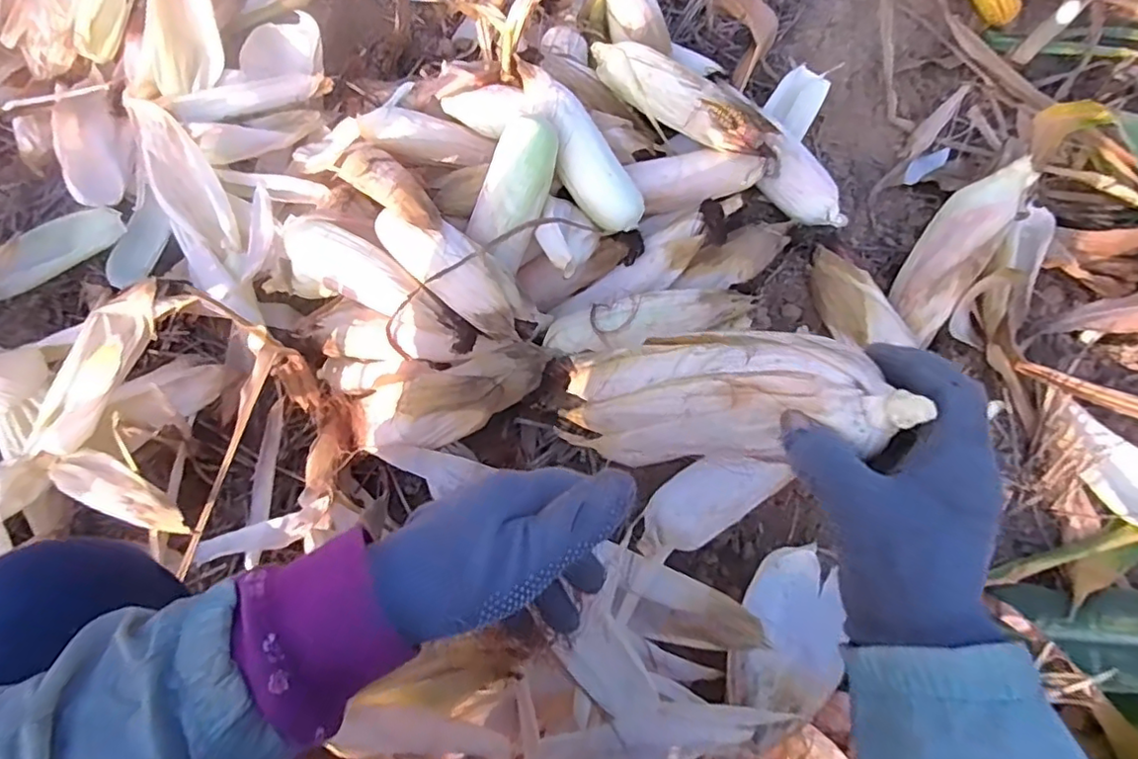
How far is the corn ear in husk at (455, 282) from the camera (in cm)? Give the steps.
Endpoints: (377, 215), (518, 337)
Real span ≈ 18.8 cm
Span in the image = √((518 − 377)² + (337 − 215)²) = 186 px
Focal length ≈ 600 px
Depth = focal length × real span ÷ span in the image = 600 × 18.8 ÷ 186 = 60.6 cm
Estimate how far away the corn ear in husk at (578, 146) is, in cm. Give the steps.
Endpoints: (518, 60), (628, 231)
Real span ≈ 23.5 cm
Span in the image = √((628 − 518)² + (231 − 60)²) = 203 px
Depth = focal length × real span ÷ span in the image = 600 × 23.5 ÷ 203 = 69.5 cm
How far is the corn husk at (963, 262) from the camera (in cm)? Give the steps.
Endpoints: (1029, 156), (909, 327)
Real span ≈ 25.3 cm
Span in the image = √((1029 − 909)² + (327 − 156)²) = 209 px
Depth = focal length × real span ÷ span in the image = 600 × 25.3 ÷ 209 = 72.6 cm
